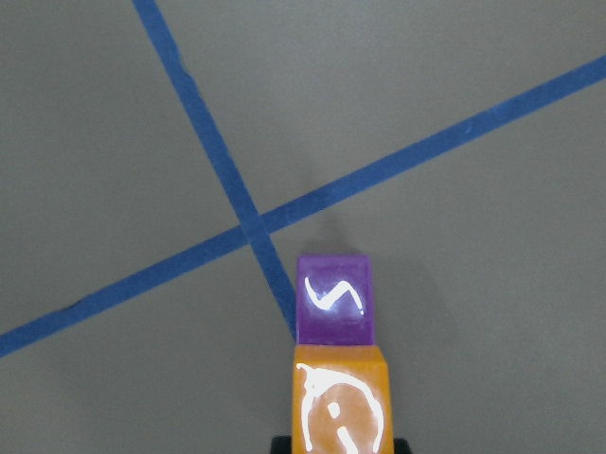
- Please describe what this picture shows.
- The picture shows a purple block and an orange block, both with white markings, above a grey surface crossed by two blue lines, with dark gripper tips at the bottom edge.
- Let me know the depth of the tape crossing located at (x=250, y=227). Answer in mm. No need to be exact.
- approximately 204 mm
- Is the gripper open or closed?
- The gripper appears to be partly open, with its dark tips on either side of a block.
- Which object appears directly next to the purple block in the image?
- The orange block appears directly next to the purple block.
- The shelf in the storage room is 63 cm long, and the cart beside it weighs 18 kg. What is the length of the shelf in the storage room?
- The shelf in the storage room is 63 cm long.
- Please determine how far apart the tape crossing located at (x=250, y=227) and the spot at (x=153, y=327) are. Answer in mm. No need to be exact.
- approximately 66 mm
